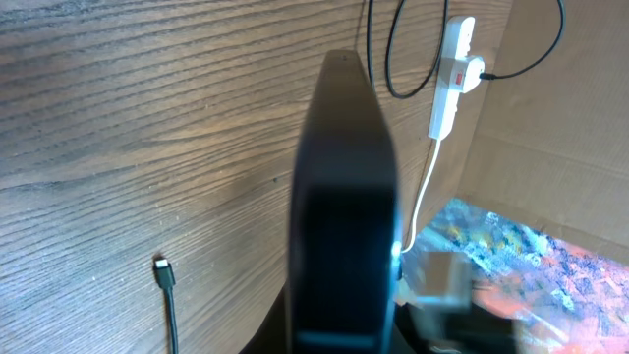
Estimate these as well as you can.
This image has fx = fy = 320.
* **camera range to the spot at pixel (168, 231):** 10 inches.
* **depth margin the spot at pixel (607, 303) over the spot at pixel (164, 221):** 24 inches.
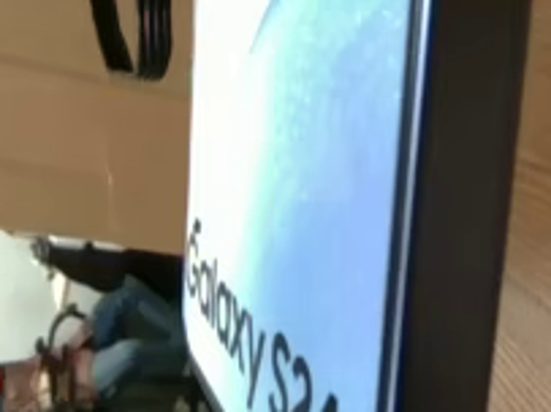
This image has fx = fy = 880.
* **camera range to the spot at pixel (381, 402):** 2 inches.
* **depth margin the spot at pixel (39, 14) over the spot at pixel (264, 321):** 26 inches.
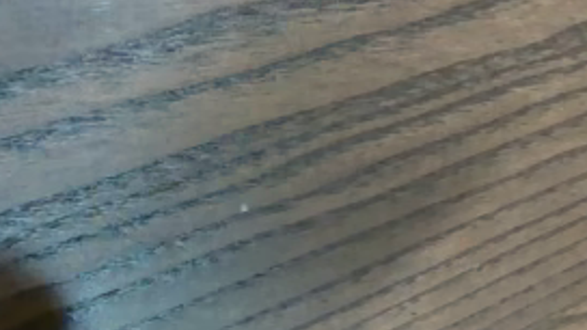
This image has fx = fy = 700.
* **camera range to the spot at pixel (577, 128):** 6 inches.
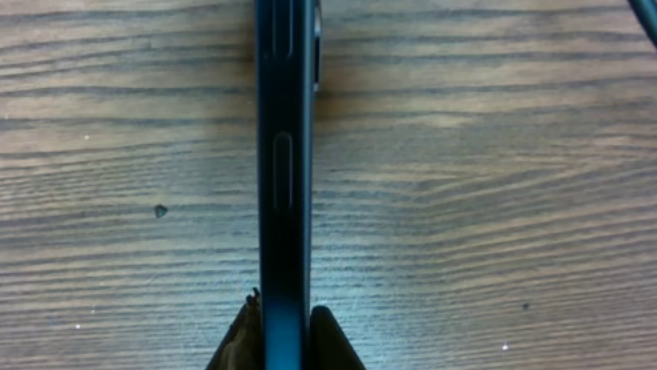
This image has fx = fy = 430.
* **camera range to the spot at pixel (226, 35):** 5 inches.
